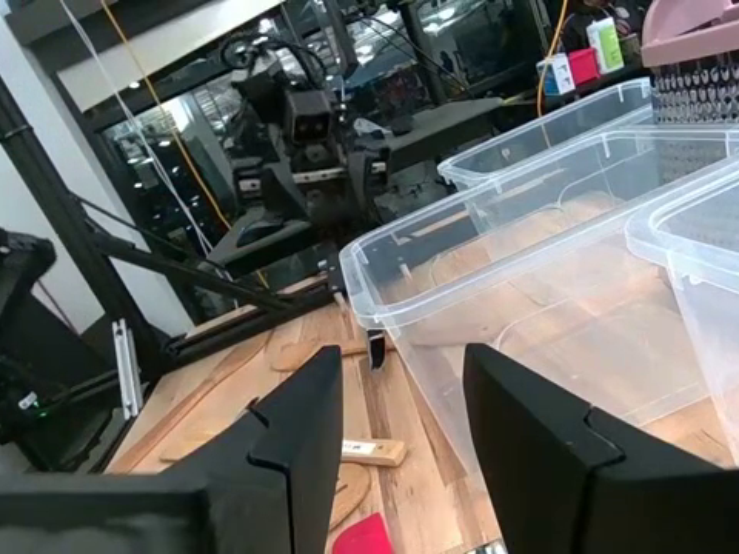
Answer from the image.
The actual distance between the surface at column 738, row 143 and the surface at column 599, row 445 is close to 31.4cm.
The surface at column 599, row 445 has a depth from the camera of 6.3cm.
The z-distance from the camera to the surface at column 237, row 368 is 70.4cm.
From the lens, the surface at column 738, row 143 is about 29.3cm away.
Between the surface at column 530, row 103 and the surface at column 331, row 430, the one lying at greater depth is the surface at column 530, row 103.
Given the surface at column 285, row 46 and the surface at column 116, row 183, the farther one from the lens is the surface at column 116, row 183.
